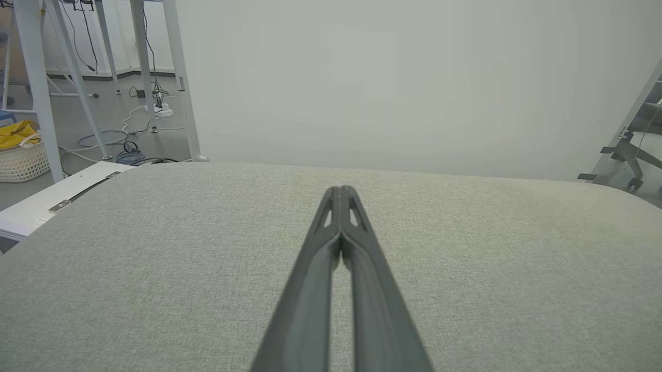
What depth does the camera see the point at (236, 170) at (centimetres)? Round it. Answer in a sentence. The camera is separated from the point at (236, 170) by 44 centimetres.
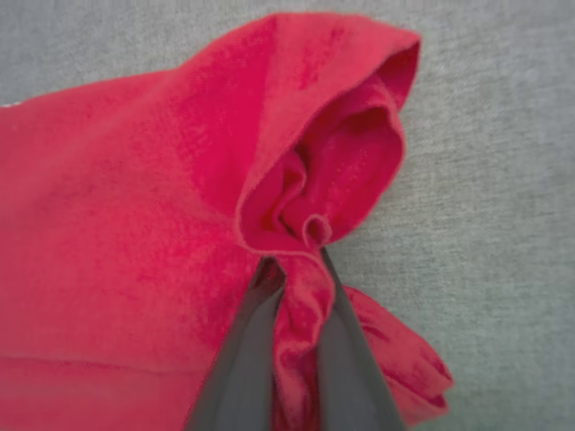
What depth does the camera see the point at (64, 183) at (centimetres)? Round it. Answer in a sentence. The camera is separated from the point at (64, 183) by 11 centimetres.
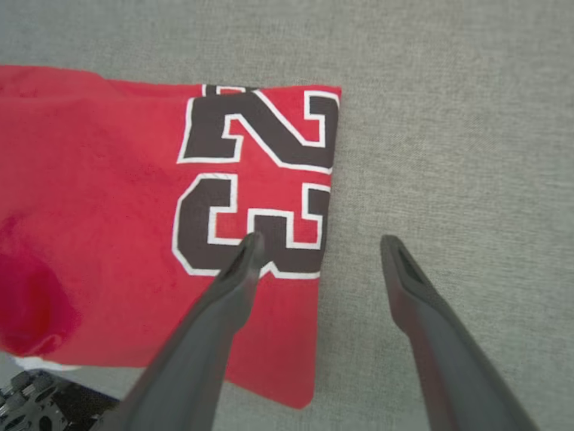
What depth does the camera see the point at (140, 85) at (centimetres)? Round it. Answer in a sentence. The camera is separated from the point at (140, 85) by 17 centimetres.
